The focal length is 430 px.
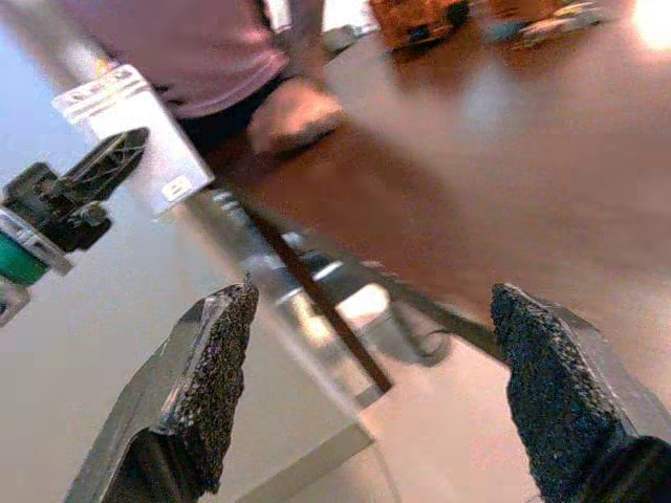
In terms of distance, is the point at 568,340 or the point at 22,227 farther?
the point at 22,227

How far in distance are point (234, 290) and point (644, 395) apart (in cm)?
8.4

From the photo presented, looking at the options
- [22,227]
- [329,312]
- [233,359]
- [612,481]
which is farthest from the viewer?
[329,312]

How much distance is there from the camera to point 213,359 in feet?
0.271

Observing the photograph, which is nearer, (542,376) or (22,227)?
(542,376)

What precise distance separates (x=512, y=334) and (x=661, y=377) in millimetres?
104

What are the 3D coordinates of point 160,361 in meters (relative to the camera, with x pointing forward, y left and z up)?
(0.080, 0.033, -0.022)

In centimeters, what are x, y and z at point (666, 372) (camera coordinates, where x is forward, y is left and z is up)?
(16.2, -12.7, -4.8)

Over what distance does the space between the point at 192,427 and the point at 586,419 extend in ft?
0.220

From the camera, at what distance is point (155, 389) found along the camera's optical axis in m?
0.074

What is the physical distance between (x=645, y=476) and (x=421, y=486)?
907 millimetres

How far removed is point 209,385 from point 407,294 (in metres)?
0.195

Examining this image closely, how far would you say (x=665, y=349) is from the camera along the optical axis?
0.551 feet

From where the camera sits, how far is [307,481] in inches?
36.26

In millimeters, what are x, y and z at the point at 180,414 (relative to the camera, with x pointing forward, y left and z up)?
(70, 26, -28)

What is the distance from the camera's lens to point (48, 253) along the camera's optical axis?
32.8 centimetres

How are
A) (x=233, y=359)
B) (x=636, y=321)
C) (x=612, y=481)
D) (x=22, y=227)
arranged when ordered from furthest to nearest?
(x=22, y=227), (x=636, y=321), (x=233, y=359), (x=612, y=481)

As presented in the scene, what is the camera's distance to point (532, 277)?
0.228m

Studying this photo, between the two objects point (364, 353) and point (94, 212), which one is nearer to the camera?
point (94, 212)

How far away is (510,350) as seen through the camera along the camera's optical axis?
10.3cm

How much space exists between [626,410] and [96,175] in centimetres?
38.6

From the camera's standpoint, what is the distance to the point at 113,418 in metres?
0.071

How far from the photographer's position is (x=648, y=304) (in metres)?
0.186
